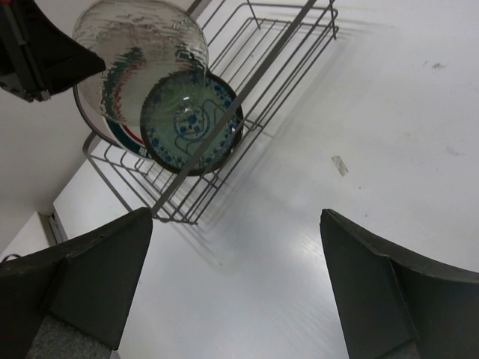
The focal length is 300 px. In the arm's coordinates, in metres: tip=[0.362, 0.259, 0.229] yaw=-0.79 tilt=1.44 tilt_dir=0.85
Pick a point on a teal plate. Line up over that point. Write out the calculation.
Teal plate: at (191, 123)
Going straight down, the gripper lands at: (339, 288)
Gap right in the image ≈ -0.153 m
Gap up in the image ≈ 0.223 m
Image right, in the arm's axes = (cos(yaw), sin(yaw)) = (cos(-0.79), sin(-0.79)) = (0.704, -0.710)
Image up, in the arm's axes = (-sin(yaw), cos(yaw)) = (0.710, 0.704)
Move = gap right × image right + gap up × image up = -0.153 × (0.704, -0.710) + 0.223 × (0.710, 0.704) = (0.051, 0.266) m
Goal = tip + move = (0.362, 0.259) + (0.051, 0.266) = (0.413, 0.525) m
Length of the move = √(0.051² + 0.266²) = 0.271 m
Lined up to begin with (within 0.02 m)? 0.271 ≥ 0.02, so no
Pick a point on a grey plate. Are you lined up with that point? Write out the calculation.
Grey plate: at (143, 45)
Going straight down, the gripper lands at: (339, 288)
Gap right in the image ≈ -0.132 m
Gap up in the image ≈ 0.242 m
Image right, in the arm's axes = (cos(yaw), sin(yaw)) = (cos(-0.79), sin(-0.79)) = (0.704, -0.710)
Image up, in the arm's axes = (-sin(yaw), cos(yaw)) = (0.710, 0.704)
Move = gap right × image right + gap up × image up = -0.132 × (0.704, -0.710) + 0.242 × (0.710, 0.704) = (0.079, 0.264) m
Goal = tip + move = (0.362, 0.259) + (0.079, 0.264) = (0.441, 0.523) m
Length of the move = √(0.079² + 0.264²) = 0.276 m
Lined up (within 0.02 m)? 0.276 ≥ 0.02, so no
